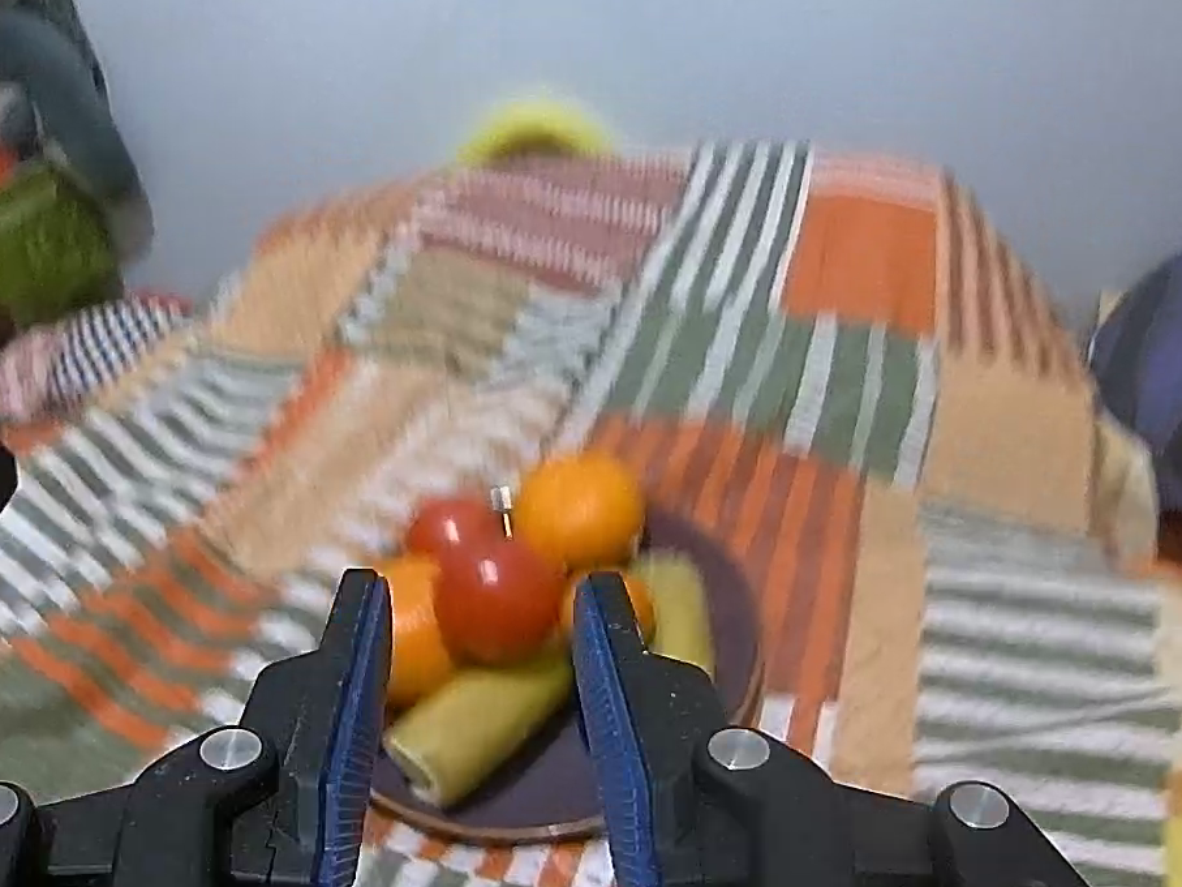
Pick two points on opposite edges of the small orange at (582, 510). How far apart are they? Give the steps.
Physical size: about 5.9 cm
Endpoints: (512, 510), (644, 510)
Size in the image = 644 - 512 = 132 px
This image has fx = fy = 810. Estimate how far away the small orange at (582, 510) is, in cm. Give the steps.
Distance from the camera = focal length * physical size / size in the image = 810 * 5.9 / 132 = 36.2 cm
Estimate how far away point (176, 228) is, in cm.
165.2
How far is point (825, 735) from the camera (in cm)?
27.2
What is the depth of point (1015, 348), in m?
0.459
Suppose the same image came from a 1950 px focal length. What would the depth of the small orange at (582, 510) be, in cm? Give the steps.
Distance from the camera = focal length * physical size / size in the image = 1950 * 5.9 / 132 = 87.2 cm
